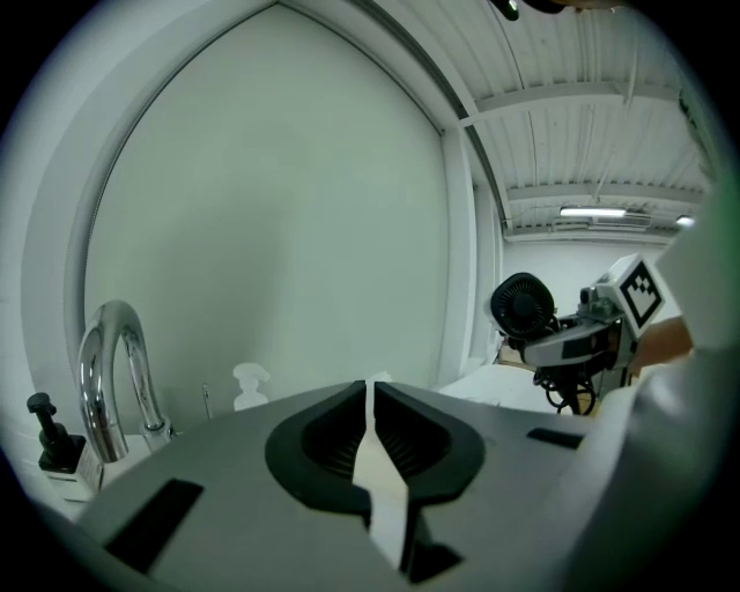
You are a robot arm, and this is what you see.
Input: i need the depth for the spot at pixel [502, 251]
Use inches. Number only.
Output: 115.6
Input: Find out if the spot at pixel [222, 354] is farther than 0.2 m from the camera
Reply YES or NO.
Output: YES
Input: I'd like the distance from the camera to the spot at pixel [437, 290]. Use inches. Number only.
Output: 42.0
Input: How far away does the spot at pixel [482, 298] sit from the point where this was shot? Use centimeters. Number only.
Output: 195.5
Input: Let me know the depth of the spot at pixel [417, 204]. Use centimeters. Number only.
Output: 86.5
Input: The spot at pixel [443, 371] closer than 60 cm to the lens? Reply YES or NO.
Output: NO
